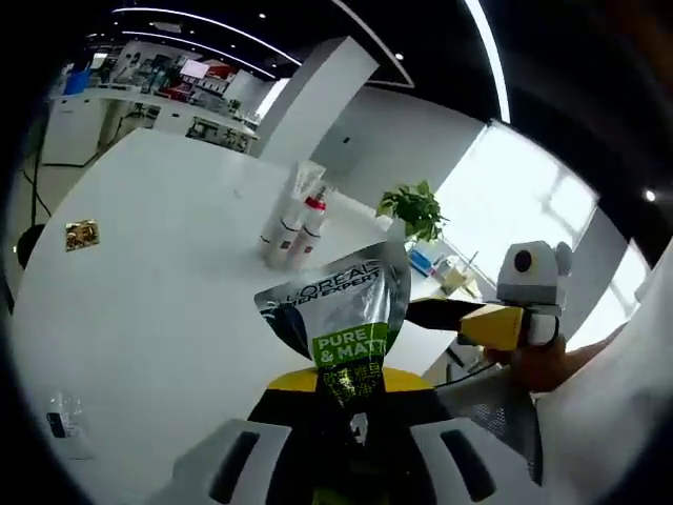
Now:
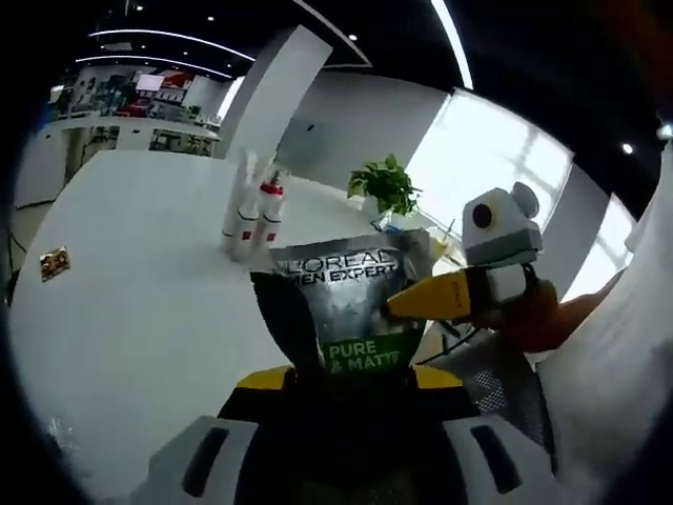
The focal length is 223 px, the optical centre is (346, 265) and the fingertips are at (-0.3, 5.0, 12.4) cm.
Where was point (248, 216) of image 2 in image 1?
[291, 226]
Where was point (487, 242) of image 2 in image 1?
[520, 285]
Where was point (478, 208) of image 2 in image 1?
[521, 253]
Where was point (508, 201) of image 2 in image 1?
[549, 255]
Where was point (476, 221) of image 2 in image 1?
[516, 264]
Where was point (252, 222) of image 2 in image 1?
[293, 233]
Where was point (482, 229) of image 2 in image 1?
[519, 273]
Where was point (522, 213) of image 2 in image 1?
[557, 269]
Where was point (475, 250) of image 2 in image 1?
[508, 290]
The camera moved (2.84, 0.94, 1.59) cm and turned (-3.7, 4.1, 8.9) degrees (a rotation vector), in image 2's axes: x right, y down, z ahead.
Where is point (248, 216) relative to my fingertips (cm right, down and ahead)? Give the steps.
In image 1: (291, 226)
Lens distortion: too large to triangulate
Depth ≈ 30.9 cm
Right of the camera ≈ -14.9 cm
Down from the camera ≈ -7.5 cm
From the fingertips = (right, down, depth) - fingertips = (-14.9, -7.5, 30.9) - (-0.3, 5.0, 12.4) = (-14.6, -12.5, 18.5) cm
If I closed now, would that point be between the fingertips? no
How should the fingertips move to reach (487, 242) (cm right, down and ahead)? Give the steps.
In image 1: (520, 285)
Lens distortion: too large to triangulate
Depth ≈ 16.7 cm
Right of the camera ≈ 12.4 cm
Down from the camera ≈ -2.0 cm
From the fingertips = (right, down, depth) - fingertips = (12.4, -2.0, 16.7) - (-0.3, 5.0, 12.4) = (12.7, -7.0, 4.3) cm
If I closed now, would that point be between the fingertips? no
